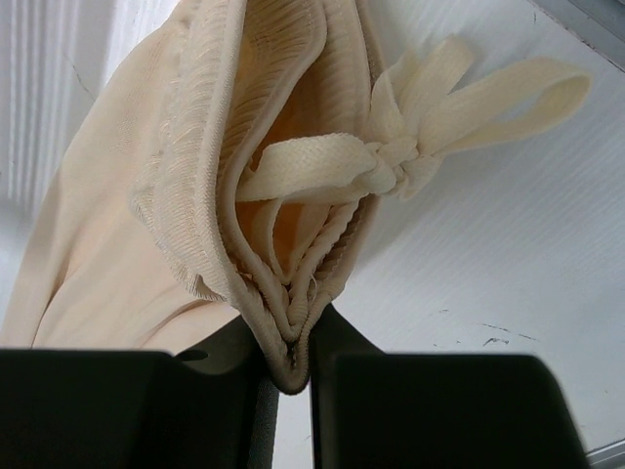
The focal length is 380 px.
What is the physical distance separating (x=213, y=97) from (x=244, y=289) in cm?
4.8

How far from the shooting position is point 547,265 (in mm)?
208

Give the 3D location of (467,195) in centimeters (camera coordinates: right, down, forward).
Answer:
(8.0, -2.3, 19.7)

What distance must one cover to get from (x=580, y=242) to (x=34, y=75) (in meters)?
0.312

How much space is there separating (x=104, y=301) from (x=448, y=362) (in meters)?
0.297

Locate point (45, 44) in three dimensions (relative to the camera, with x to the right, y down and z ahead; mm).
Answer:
(-143, -105, 203)

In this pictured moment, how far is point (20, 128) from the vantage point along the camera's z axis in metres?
0.236

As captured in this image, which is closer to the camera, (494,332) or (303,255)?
(303,255)

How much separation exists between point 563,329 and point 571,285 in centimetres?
3.4

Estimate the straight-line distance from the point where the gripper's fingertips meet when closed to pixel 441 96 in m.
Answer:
0.097

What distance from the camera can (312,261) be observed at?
113mm

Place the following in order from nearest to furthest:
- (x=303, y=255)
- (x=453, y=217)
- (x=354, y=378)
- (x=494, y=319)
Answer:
(x=354, y=378) → (x=303, y=255) → (x=453, y=217) → (x=494, y=319)

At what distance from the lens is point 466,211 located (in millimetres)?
201

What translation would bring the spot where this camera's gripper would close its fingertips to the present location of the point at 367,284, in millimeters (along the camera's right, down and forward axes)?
(41, 11, 92)

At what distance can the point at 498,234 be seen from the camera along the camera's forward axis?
0.204 m

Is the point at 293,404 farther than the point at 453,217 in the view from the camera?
Yes

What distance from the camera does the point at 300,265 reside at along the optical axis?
113mm

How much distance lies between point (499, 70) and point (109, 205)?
0.211 m

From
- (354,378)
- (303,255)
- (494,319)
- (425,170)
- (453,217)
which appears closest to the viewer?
(354,378)

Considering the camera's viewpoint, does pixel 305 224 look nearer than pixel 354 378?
No

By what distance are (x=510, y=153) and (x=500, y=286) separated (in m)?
0.081

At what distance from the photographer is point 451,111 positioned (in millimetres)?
156

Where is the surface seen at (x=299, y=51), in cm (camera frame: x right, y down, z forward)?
(-0.5, -7.1, 14.4)

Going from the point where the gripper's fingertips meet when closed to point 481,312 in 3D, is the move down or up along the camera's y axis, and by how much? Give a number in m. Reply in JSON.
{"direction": "down", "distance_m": 0.028}

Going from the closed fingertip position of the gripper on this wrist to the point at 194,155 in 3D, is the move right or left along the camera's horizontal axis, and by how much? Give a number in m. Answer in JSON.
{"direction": "left", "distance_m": 0.022}

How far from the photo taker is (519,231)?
0.201 m

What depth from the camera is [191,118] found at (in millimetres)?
95
